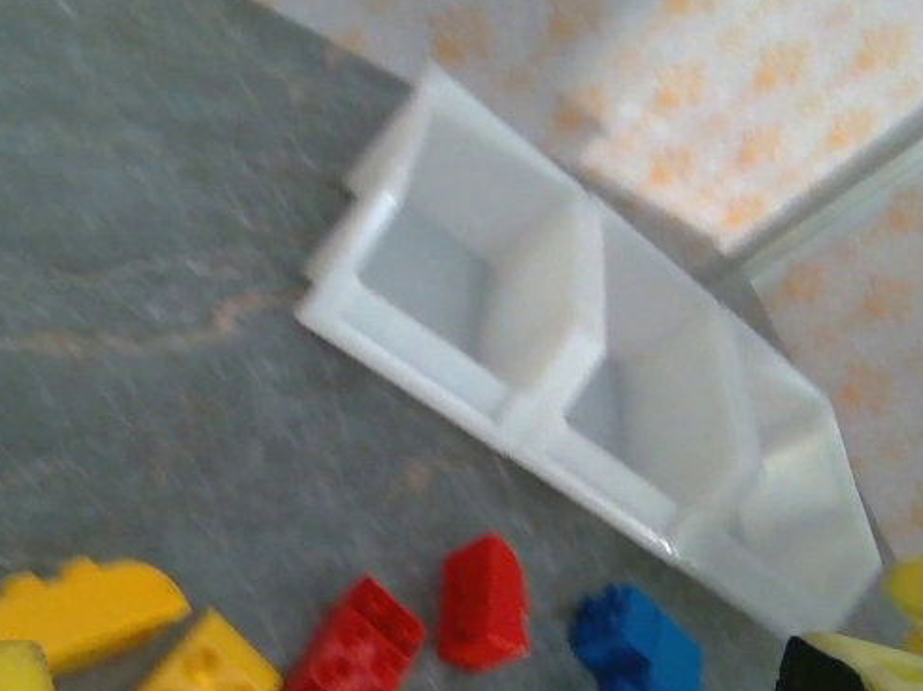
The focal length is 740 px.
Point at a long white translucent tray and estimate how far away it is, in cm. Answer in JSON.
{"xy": [474, 276], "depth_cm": 46.8}
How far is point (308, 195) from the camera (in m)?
0.412
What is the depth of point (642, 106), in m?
0.674
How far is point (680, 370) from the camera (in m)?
0.467
